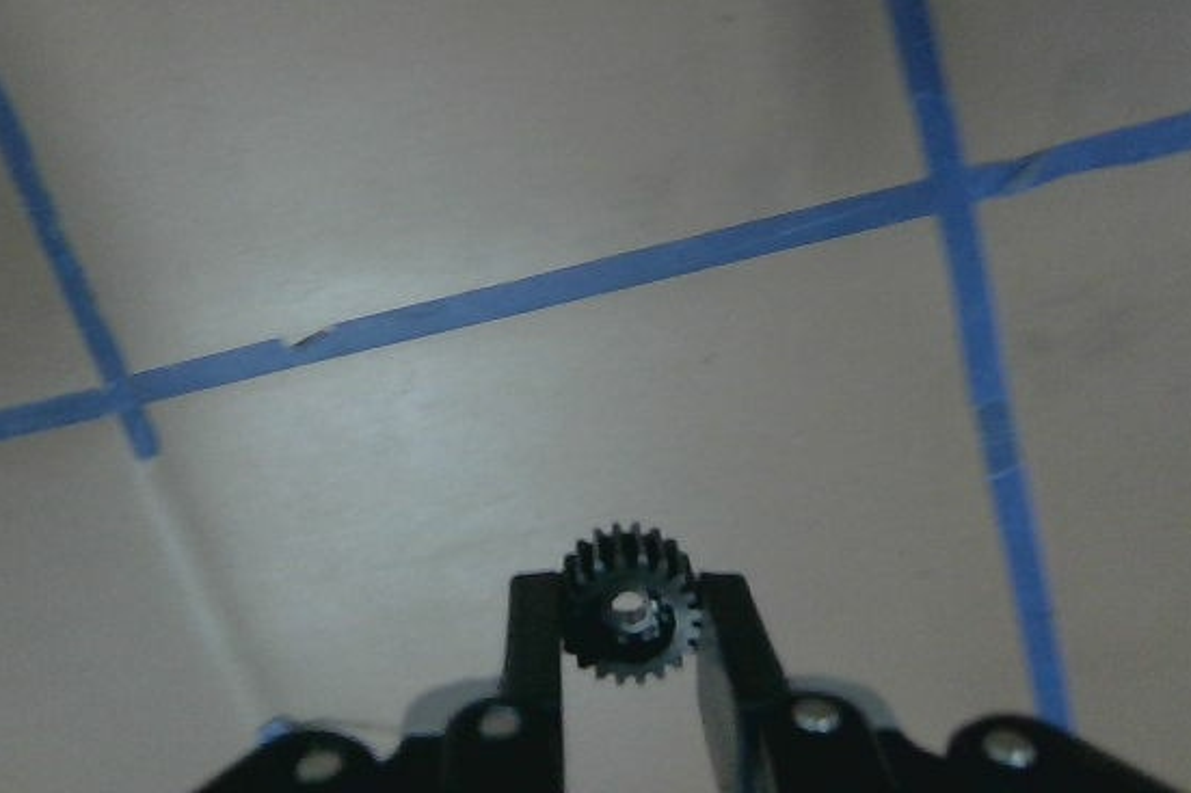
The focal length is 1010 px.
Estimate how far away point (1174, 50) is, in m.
0.249
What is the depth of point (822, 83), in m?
0.259
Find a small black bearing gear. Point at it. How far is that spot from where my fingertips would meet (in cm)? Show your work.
Where the fingertips would meet: pixel (627, 636), depth ≈ 16.0 cm
Small black bearing gear: pixel (632, 619), depth ≈ 15.4 cm
Ahead = object depth − fingertip depth = 15.4 − 16.0 = -0.6 cm
Right of the fingertips ≈ 0.0 cm
Down from the fingertips ≈ -0.5 cm
Total distance = √(ahead² + right² + down²) = √((-0.6)² + 0.0² + (-0.5)²) = 0.8 cm
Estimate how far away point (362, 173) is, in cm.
27.7
